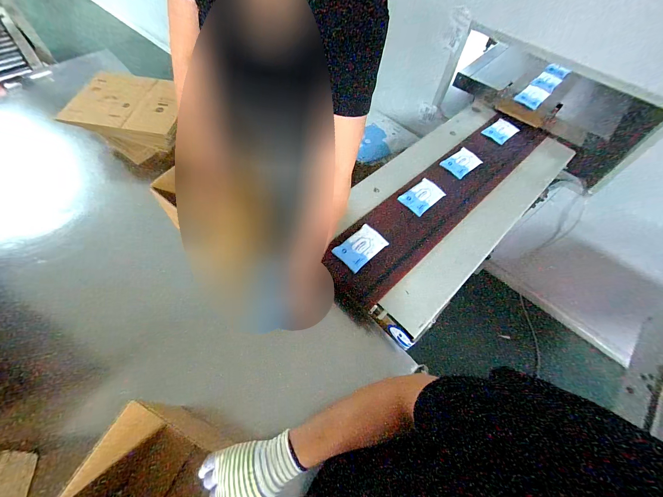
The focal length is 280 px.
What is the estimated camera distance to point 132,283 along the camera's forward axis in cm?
108.5

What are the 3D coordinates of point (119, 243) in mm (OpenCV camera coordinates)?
(-804, -19, 1067)

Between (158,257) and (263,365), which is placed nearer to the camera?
(263,365)

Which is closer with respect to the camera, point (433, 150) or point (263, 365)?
point (263, 365)

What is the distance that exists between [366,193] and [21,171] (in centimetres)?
207.0

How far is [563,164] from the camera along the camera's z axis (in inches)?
56.19

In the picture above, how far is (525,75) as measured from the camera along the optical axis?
4.345ft

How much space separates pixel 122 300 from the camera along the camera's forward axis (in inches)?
42.07

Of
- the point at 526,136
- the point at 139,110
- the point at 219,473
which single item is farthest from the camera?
the point at 526,136

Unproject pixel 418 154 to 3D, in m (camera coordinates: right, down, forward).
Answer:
(0.355, -0.384, 1.153)

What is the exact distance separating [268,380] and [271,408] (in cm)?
7.3

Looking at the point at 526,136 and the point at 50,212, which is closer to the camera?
the point at 526,136

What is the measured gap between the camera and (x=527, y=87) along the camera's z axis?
1.382m

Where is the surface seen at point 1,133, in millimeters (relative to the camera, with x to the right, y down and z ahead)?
(-1804, -629, 1538)

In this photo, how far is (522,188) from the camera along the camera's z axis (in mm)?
1427

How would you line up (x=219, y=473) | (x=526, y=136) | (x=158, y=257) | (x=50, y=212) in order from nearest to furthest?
(x=219, y=473) → (x=158, y=257) → (x=526, y=136) → (x=50, y=212)

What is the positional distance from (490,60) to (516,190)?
679 mm

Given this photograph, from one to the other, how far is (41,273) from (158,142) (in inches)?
22.46

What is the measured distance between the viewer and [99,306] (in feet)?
3.349

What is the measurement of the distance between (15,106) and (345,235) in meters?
2.056

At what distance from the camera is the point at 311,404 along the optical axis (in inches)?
31.30

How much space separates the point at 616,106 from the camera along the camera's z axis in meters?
1.119

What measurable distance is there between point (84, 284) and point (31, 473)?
1.925 feet
